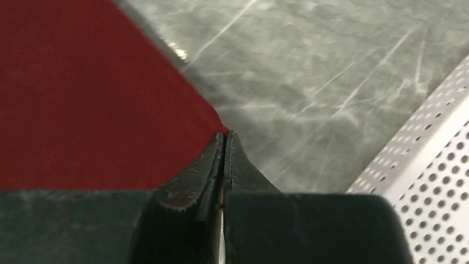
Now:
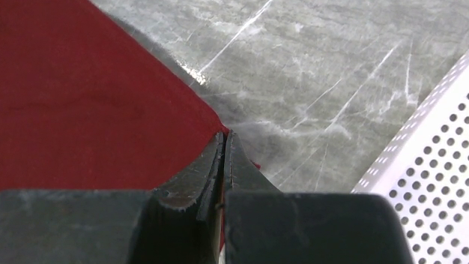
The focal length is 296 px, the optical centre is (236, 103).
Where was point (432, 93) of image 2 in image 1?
[445, 83]
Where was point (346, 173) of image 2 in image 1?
[351, 161]
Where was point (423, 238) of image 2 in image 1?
[421, 226]
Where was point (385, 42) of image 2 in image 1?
[400, 27]
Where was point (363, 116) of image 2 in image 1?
[372, 103]
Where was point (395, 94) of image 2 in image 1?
[406, 82]
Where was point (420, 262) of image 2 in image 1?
[416, 249]
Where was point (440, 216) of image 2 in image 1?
[439, 205]
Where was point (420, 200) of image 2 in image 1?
[421, 189]
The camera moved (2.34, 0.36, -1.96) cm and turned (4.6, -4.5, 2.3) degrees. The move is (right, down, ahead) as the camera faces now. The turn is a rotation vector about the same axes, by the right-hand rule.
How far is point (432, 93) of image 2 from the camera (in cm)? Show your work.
In image 1: (445, 83)
Lens distortion: small
With the camera's turn undone = (445, 83) rotated by (-4.6, 4.5, -2.3) degrees = (481, 97)
Shift in x = 481 - 432 = 49 px
Pixels from centre = 481 - 236 = 245 px
Depth = (focal length * move right - pixels from centre * move ahead) / shift = (296 * 2.34 - 245 * (-1.96)) / 49 = (692.64 - (-480.2)) / 49 = 1172.84 / 49 = 23.9 cm
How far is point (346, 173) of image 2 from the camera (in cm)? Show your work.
In image 1: (351, 161)
Lens distortion: small
With the camera's turn undone = (351, 161) rotated by (-4.6, 4.5, -2.3) degrees = (384, 183)
Shift in x = 384 - 346 = 38 px
Pixels from centre = 384 - 236 = 148 px
Depth = (focal length * move right - pixels from centre * move ahead) / shift = (296 * 2.34 - 148 * (-1.96)) / 38 = (692.64 - (-290.08)) / 38 = 982.72 / 38 = 25.9 cm
